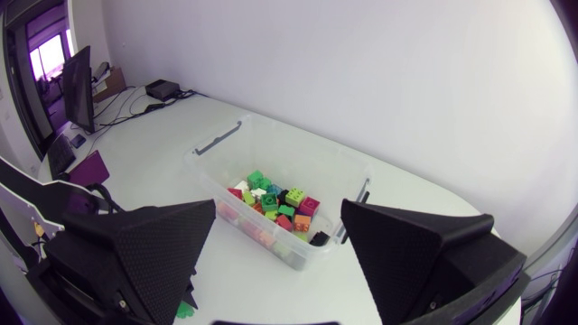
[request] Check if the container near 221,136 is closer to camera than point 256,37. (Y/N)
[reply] Y
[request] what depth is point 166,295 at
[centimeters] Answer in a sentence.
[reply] The camera sees point 166,295 at a depth of 5.2 cm.
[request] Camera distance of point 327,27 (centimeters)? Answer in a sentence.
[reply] In this image, the depth of point 327,27 is roughly 46.9 cm.
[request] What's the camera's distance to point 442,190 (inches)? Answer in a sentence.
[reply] The estimated depth of point 442,190 from the camera is 18.9 in.
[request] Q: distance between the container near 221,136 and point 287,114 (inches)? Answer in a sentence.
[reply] Point 287,114 lies at a distance from the container near 221,136 of about 14.8 in.
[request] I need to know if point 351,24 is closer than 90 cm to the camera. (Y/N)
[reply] Y
